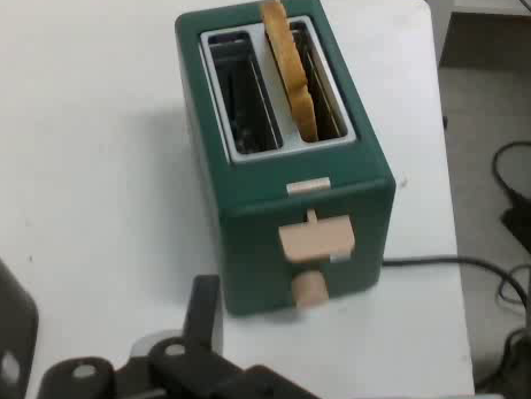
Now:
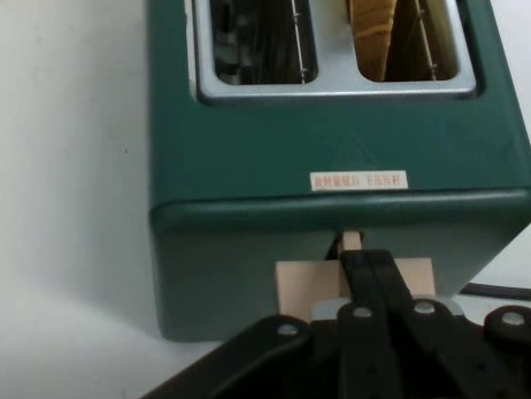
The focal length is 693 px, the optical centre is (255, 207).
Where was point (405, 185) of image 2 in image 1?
[329, 183]
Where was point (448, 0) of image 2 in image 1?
[339, 102]
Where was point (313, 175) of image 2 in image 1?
[287, 185]
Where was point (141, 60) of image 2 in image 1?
[188, 168]
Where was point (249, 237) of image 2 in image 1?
[264, 219]
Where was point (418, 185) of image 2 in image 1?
[334, 183]
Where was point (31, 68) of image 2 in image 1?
[125, 183]
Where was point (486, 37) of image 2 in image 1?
[359, 116]
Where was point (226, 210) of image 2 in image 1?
[252, 206]
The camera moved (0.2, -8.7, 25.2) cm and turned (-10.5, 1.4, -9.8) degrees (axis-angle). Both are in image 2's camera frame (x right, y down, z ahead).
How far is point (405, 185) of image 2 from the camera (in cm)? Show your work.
In image 1: (329, 183)
Lens distortion: small
Corrected for the turn = (329, 183) rotated by (10.5, -1.4, 9.8) degrees = (327, 66)
Disparity in y = 66 - 185 = -119 px
Pixels from centre = 66 - 207 = -141 px
Depth = (focal length * move down - pixels from centre * move ahead) / disparity = (693 * (-8.7) - (-141) * 25.2) / (-119) = (-6029.1 - (-3553.2)) / (-119) = -2475.9 / (-119) = 20.8 cm
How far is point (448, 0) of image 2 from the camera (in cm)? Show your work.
In image 1: (339, 102)
Lens distortion: small
Corrected for the turn = (339, 102) rotated by (10.5, -1.4, 9.8) degrees = (354, -17)
Disparity in x = 354 - 448 = -94 px
Pixels from centre = 354 - 255 = 99 px
Depth = (focal length * move right - pixels from centre * move ahead) / disparity = (693 * 0.2 - 99 * 25.2) / (-94) = (138.6 - 2494.8) / (-94) = -2356.2 / (-94) = 25.1 cm
